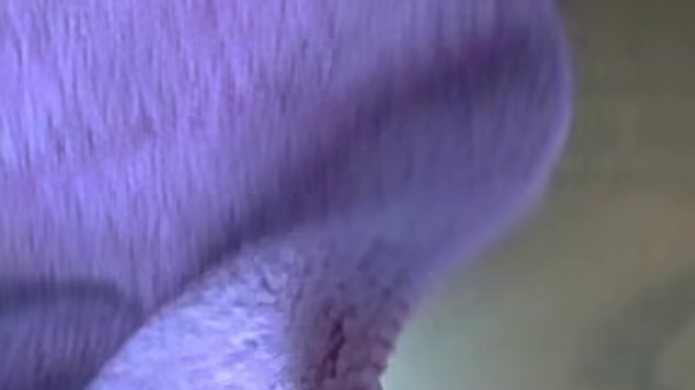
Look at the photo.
**Estimate depth: point (x=105, y=216). In millimetres, please.**
181 millimetres.

**Please tell me the depth of point (x=444, y=233) as seen from the camera. In millimetres, please.**
182 millimetres.

**I'd like to know the distance between point (x=260, y=25) and point (x=674, y=245). In millimetres, please.**
108 millimetres.

**Report the depth value at point (x=674, y=245). In millimetres, please.**
185 millimetres.

**Tell me the distance from the camera to point (x=260, y=25). In millimetres, please.**
169 millimetres.

**what is distance of point (x=444, y=165) to the camera
In millimetres, please.**
176 millimetres.

**i need the depth for point (x=362, y=10)
In millimetres, please.**
168 millimetres.

**From this vantage point, how far off is point (x=398, y=202) in millimetres?**
179 millimetres.

